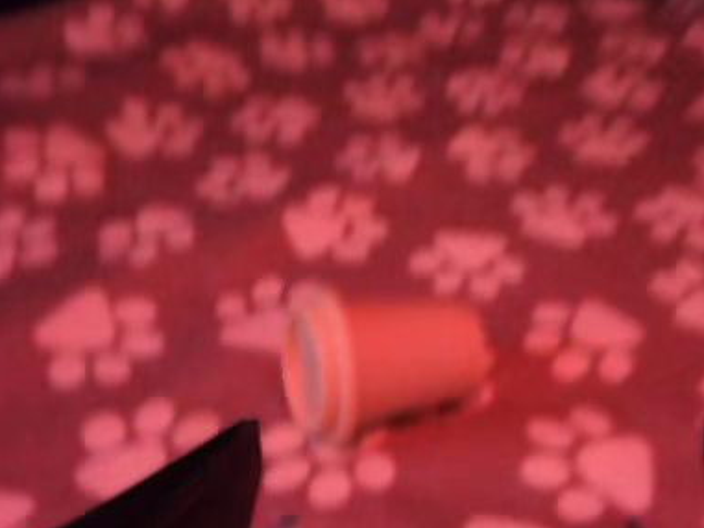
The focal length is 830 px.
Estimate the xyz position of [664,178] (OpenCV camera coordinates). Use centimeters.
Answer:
(10.9, -3.0, 28.2)

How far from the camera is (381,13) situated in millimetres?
388

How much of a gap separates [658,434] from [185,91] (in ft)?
0.719

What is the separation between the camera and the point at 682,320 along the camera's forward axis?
0.228m

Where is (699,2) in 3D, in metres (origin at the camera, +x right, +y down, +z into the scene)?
(0.167, -0.127, 0.388)

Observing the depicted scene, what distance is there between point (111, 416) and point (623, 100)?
225mm

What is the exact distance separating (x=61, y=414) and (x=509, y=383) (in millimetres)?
109

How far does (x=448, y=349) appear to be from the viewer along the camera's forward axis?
0.196 meters

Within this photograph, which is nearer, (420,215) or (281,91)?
(420,215)

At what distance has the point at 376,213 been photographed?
0.270m

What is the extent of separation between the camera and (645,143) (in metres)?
0.299

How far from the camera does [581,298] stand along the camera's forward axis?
0.236 metres

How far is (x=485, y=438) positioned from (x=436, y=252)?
0.238ft

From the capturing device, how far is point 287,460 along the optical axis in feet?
0.642

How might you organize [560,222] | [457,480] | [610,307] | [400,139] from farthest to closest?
[400,139] > [560,222] > [610,307] > [457,480]

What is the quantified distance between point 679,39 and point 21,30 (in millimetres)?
276

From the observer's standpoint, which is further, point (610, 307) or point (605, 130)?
point (605, 130)

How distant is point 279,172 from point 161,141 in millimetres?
47

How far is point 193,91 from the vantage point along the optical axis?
330 millimetres

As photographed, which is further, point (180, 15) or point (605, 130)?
point (180, 15)

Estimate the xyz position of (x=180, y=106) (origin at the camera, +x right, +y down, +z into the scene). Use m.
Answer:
(-0.064, -0.059, 0.322)

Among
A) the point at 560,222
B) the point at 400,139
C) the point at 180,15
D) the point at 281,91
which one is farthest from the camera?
the point at 180,15

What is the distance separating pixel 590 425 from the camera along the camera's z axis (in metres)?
0.200
